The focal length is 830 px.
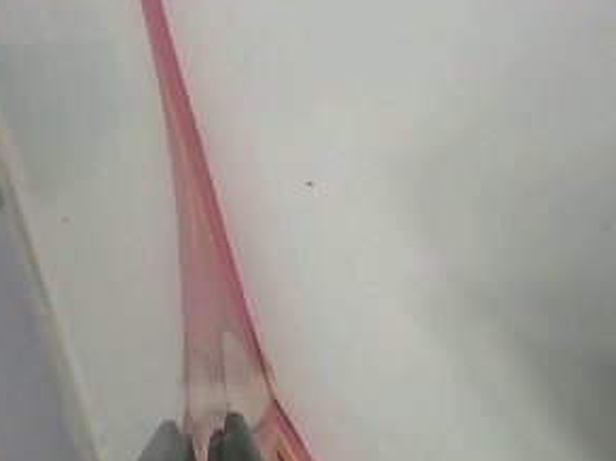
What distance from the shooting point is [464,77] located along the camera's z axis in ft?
0.470

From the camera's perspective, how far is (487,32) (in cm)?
13.2

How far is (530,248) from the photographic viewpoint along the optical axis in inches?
5.56

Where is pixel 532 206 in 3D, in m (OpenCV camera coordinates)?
(0.036, -0.004, 0.136)

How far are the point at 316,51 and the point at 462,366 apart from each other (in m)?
0.084

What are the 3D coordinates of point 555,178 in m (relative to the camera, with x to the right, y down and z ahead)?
(0.037, -0.007, 0.128)

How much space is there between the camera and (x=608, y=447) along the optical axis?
0.139 meters

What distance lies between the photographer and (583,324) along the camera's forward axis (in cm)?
13.3

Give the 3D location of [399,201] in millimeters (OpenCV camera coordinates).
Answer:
(20, -6, 190)

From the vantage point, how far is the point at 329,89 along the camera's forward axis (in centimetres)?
21.0

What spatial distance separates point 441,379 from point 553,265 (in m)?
0.076

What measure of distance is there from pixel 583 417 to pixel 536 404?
0.052 ft

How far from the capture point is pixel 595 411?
5.47 inches

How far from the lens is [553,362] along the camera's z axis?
0.147m

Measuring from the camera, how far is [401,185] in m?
0.185
